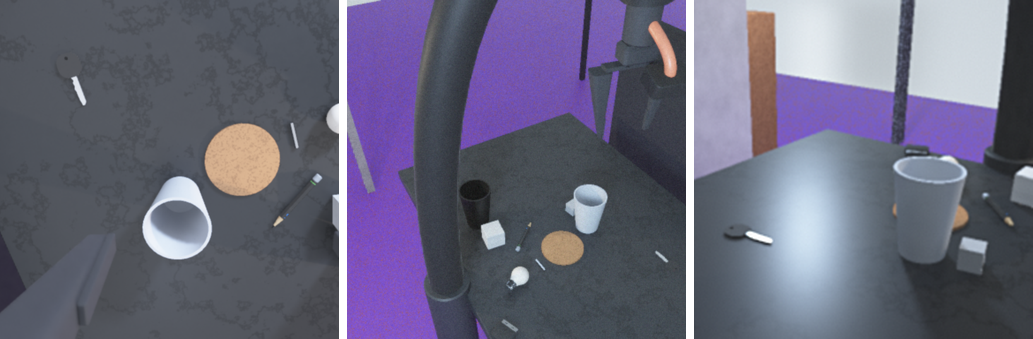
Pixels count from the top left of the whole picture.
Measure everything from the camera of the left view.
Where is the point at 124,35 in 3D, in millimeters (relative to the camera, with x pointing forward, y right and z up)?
(425, -49, 145)

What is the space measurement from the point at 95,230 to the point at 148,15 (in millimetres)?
266

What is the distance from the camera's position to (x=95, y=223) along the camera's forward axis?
0.50m

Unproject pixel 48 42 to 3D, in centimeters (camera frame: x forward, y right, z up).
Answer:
(43.2, -13.1, 13.9)

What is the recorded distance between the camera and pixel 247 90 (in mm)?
435

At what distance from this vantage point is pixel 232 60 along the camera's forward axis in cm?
42.6

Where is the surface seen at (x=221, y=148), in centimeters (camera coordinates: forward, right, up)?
(45.4, 6.2, 2.4)

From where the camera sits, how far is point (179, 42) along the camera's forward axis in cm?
42.4

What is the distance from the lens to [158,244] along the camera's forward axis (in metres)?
0.41

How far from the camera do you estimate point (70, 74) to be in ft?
1.44

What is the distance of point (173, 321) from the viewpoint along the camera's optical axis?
540 millimetres

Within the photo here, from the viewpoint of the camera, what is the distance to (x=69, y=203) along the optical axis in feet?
1.61

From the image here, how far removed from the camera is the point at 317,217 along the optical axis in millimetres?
479
